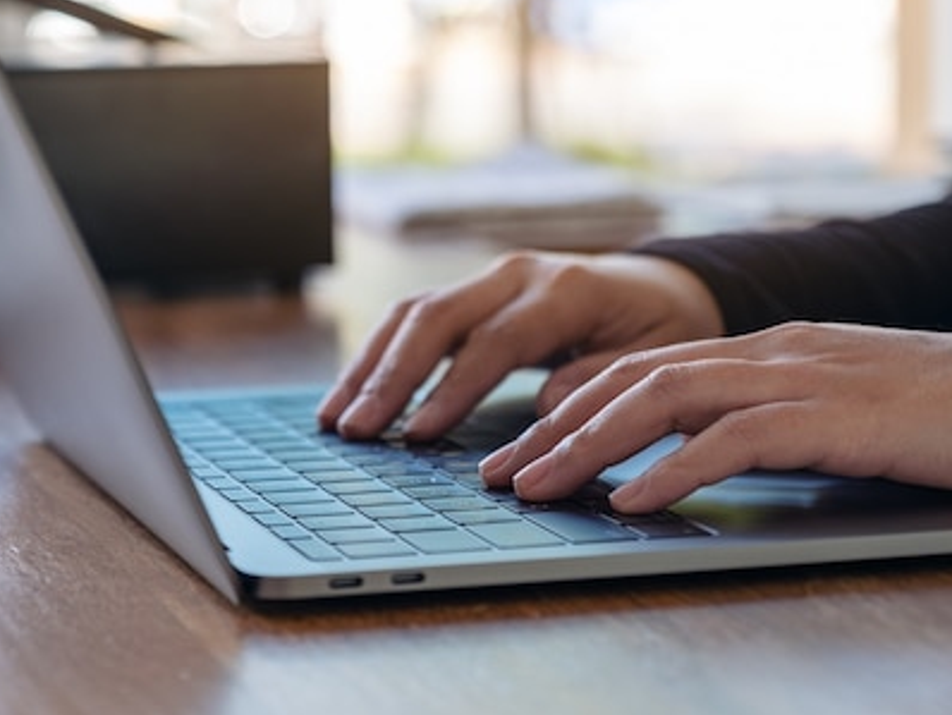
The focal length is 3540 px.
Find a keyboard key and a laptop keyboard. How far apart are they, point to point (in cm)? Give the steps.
Keyboard key: pixel (515, 534), depth ≈ 82.8 cm
Laptop keyboard: pixel (381, 489), depth ≈ 88.9 cm
Difference across the image ≈ 3.1 cm
Depth difference = 88.9 - 82.8 = 6.1 cm
Straight-line distance = sqrt(difference across the image^2 + depth difference^2) = sqrt(3.1^2 + 6.1^2) = 6.8 cm
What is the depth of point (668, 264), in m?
1.081
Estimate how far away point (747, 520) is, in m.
0.842
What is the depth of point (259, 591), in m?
0.794
